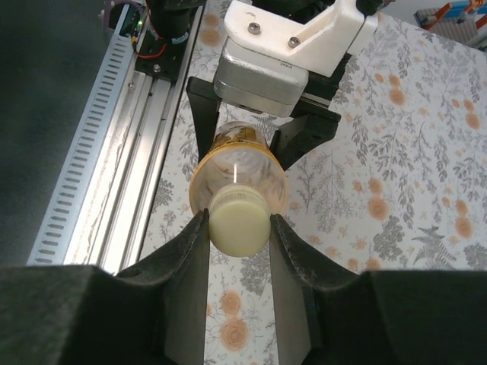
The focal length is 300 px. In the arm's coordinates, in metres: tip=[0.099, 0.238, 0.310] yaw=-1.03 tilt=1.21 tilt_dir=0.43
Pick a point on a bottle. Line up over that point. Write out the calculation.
Bottle: pixel (239, 182)
Spot straight below the gripper: (241, 219)
Gap right in the image ≈ 0.001 m
Gap up in the image ≈ 0.023 m
Image right, in the arm's axes = (cos(yaw), sin(yaw)) = (cos(-1.03), sin(-1.03)) = (0.515, -0.857)
Image up, in the arm's axes = (-sin(yaw), cos(yaw)) = (0.857, 0.515)
Move = gap right · image right + gap up · image up = 0.001 · (0.515, -0.857) + 0.023 · (0.857, 0.515) = (0.020, 0.011) m
Goal = tip + move = (0.099, 0.238) + (0.020, 0.011) = (0.119, 0.249) m
Distance to move = √(0.020² + 0.011²) = 0.023 m
Lined up before the move (within 0.02 m)? 0.023 ≥ 0.02, so no
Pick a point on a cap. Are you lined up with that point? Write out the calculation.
Cap: pixel (239, 209)
Spot straight below the gripper: (241, 219)
Gap right in the image ≈ -0.006 m
Gap up in the image ≈ 0.002 m
Image right, in the arm's axes = (cos(yaw), sin(yaw)) = (cos(-1.03), sin(-1.03)) = (0.515, -0.857)
Image up, in the arm's axes = (-sin(yaw), cos(yaw)) = (0.857, 0.515)
Move = gap right · image right + gap up · image up = -0.006 · (0.515, -0.857) + 0.002 · (0.857, 0.515) = (-0.001, 0.006) m
Goal = tip + move = (0.099, 0.238) + (-0.001, 0.006) = (0.098, 0.244) m
Distance to move = √((-0.001)² + 0.006²) = 0.006 m
Lined up (within 0.02 m)? 0.006 < 0.02, so yes
